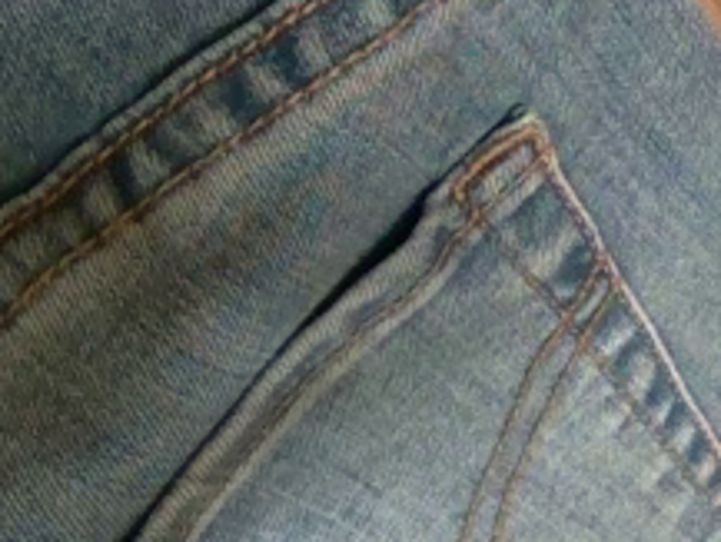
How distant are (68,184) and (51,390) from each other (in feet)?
0.096

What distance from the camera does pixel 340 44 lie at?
160 mm

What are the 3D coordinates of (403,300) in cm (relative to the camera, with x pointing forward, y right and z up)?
(17.5, 0.7, -0.5)

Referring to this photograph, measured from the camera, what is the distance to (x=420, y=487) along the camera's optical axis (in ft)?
0.611

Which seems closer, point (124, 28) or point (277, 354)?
point (124, 28)

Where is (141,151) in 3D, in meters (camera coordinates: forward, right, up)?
(0.157, -0.028, 0.016)

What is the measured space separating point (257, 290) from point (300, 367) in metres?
0.014

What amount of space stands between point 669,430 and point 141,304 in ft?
0.324

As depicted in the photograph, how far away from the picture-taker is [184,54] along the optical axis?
0.154 metres

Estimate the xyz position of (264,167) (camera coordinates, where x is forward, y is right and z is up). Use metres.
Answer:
(0.162, -0.012, 0.014)

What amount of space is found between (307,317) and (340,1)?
0.047m

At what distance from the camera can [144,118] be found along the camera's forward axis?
0.155m

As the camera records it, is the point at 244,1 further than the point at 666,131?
No

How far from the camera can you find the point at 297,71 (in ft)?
0.521

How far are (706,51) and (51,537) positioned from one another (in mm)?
127

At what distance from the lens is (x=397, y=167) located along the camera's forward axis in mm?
168

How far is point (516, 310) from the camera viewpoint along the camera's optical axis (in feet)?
0.595

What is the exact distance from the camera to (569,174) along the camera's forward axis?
6.93 inches

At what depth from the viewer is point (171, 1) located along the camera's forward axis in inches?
5.97

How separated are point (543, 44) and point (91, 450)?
9.0 centimetres
